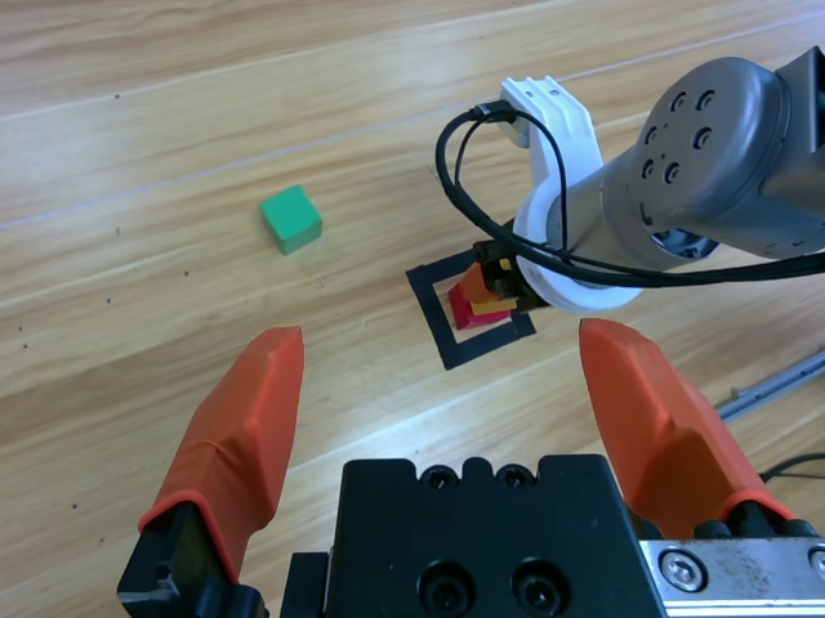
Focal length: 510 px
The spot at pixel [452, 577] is 0.396 meters above the tabletop.
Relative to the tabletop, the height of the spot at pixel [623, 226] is 0.242 meters.
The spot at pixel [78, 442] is 0.000 meters above the tabletop.
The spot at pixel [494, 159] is 0.000 meters above the tabletop.
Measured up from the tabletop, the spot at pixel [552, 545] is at 0.398 meters.
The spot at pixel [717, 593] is 0.403 meters above the tabletop.
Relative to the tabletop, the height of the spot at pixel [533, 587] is 0.399 meters.
